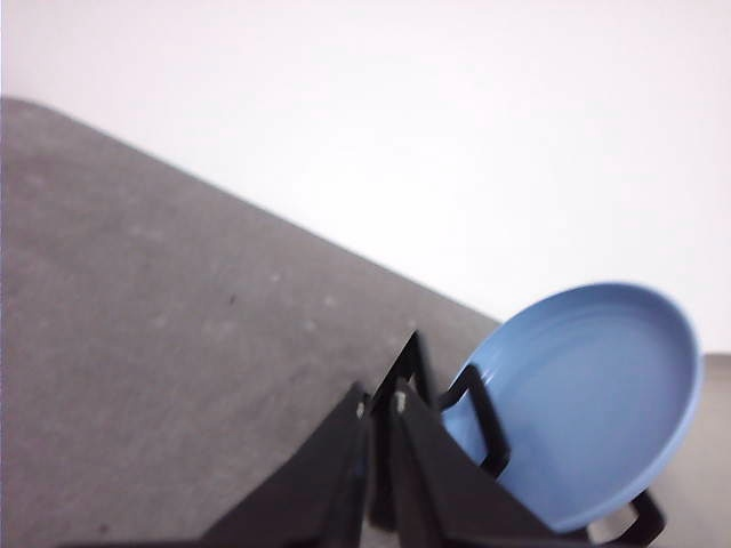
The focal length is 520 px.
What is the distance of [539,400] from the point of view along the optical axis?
0.404 m

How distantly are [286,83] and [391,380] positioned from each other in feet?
1.437

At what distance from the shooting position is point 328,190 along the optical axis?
732 millimetres

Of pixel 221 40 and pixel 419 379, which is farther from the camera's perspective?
pixel 221 40

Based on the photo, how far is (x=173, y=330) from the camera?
1.303ft

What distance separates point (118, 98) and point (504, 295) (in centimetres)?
60.7

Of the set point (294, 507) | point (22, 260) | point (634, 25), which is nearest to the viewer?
point (294, 507)

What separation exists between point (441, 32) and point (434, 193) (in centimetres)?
20.6

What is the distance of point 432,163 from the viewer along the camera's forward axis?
2.353 ft

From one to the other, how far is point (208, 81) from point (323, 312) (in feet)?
1.161

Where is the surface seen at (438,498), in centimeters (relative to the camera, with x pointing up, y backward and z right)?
(-3.3, -7.7, 0.9)

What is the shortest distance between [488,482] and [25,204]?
0.500 meters

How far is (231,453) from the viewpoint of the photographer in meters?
0.319

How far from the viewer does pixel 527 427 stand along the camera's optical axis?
1.279 feet

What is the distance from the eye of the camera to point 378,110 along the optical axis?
0.688 metres

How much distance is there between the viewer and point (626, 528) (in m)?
0.373

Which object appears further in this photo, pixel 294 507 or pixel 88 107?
pixel 88 107

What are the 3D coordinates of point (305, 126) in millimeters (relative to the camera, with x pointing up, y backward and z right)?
(198, -697, -100)

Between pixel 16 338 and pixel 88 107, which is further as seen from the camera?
pixel 88 107

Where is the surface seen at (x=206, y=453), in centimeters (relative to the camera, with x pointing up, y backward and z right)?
(-10.7, -31.0, -10.4)

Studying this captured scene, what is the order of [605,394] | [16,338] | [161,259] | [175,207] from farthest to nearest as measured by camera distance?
[175,207] > [161,259] > [605,394] > [16,338]

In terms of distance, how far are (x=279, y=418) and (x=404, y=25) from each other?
1.658 feet

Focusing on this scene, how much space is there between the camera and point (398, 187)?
2.400ft
